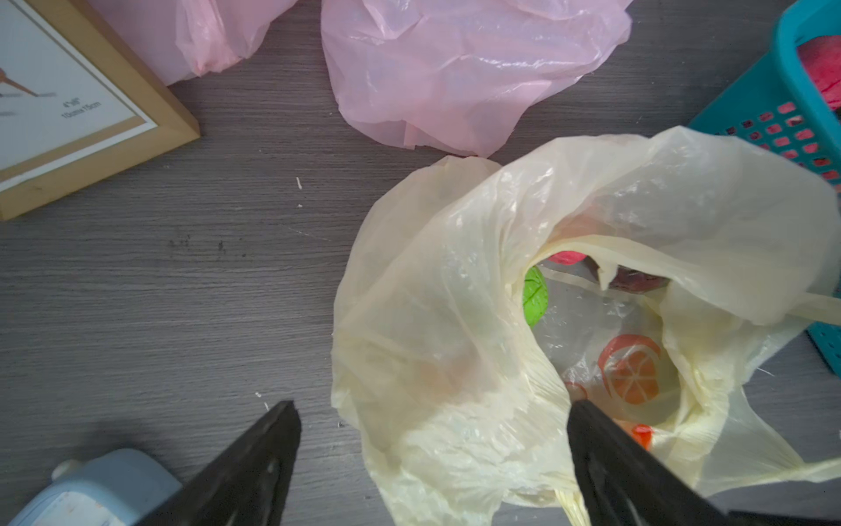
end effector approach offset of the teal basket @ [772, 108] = 0.176m
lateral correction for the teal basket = right
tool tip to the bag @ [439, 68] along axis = 0.155m
